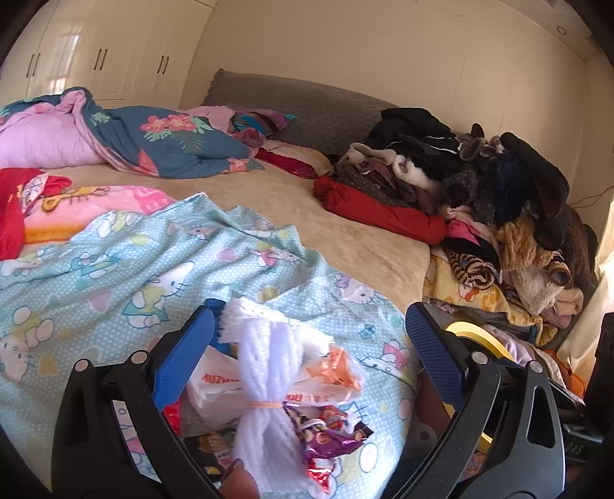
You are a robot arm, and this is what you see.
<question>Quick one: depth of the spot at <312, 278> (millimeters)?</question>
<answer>371 mm, roughly.</answer>
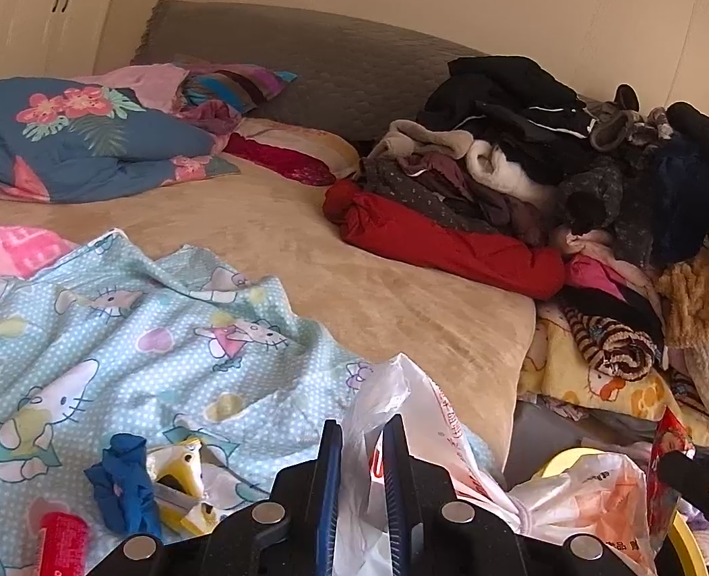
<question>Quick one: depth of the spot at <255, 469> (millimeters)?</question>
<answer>279 mm, roughly.</answer>
